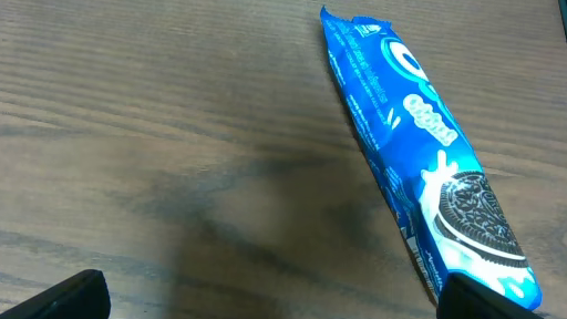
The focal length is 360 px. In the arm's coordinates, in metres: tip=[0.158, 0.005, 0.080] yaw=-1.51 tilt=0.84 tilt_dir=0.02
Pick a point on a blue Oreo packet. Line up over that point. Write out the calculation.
Blue Oreo packet: at (429, 153)
Going straight down, the gripper lands at: (260, 298)
Gap right in the picture ≈ 0.078 m
Gap up in the picture ≈ 0.064 m
Picture right, in the arm's axes = (cos(yaw), sin(yaw)) = (cos(-1.51), sin(-1.51)) = (0.061, -0.998)
Picture up, in the arm's axes = (-sin(yaw), cos(yaw)) = (0.998, 0.061)
Move = gap right · picture right + gap up · picture up = 0.078 · (0.061, -0.998) + 0.064 · (0.998, 0.061) = (0.069, -0.074) m
Goal = tip + move = (0.158, 0.005) + (0.069, -0.074) = (0.227, -0.069) m
Distance to move = √(0.069² + (-0.074)²) = 0.101 m
Lined up to begin with (within 0.02 m)? 0.101 ≥ 0.02, so no
